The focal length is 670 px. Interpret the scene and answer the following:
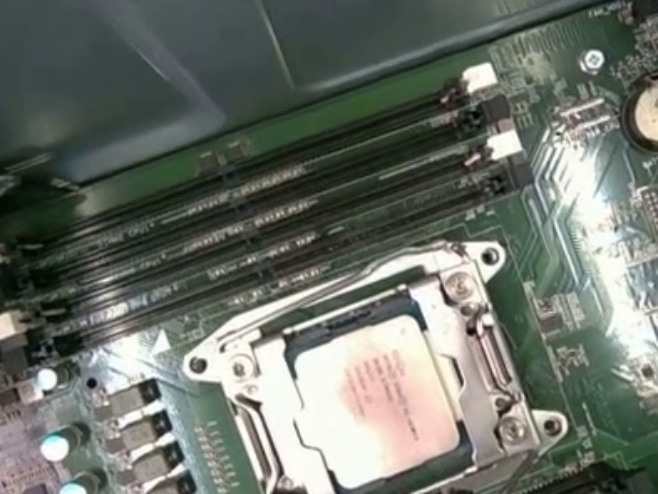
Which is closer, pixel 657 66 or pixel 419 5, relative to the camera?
pixel 419 5

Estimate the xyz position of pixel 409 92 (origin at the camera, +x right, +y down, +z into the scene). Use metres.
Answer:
(0.025, -0.047, 0.203)

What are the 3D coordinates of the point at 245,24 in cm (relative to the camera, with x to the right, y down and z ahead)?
(-1.7, -4.6, 14.2)

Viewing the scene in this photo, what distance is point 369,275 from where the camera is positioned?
20.1cm

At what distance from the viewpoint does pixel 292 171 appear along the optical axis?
0.670ft

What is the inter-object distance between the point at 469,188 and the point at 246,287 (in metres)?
0.073

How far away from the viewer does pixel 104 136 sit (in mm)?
189

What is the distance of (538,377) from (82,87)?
147 millimetres

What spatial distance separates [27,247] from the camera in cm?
20.2

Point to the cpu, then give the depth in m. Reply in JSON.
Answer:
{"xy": [374, 401], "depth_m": 0.193}

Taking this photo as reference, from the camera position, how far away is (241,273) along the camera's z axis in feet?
0.665

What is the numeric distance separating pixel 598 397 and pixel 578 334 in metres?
0.021

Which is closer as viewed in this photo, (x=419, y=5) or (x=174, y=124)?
(x=419, y=5)

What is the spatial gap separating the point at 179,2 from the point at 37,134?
0.066 meters

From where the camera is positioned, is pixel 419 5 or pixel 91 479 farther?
pixel 91 479

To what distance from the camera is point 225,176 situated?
205 millimetres

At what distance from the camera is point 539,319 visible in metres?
0.199

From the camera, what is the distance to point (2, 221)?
0.209 m
